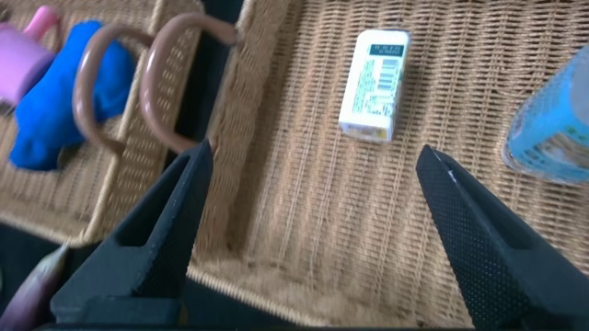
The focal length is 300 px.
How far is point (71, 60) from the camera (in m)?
0.333
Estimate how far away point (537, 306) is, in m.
0.066
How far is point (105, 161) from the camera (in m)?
0.367
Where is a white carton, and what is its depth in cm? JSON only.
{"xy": [373, 87], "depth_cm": 23.3}
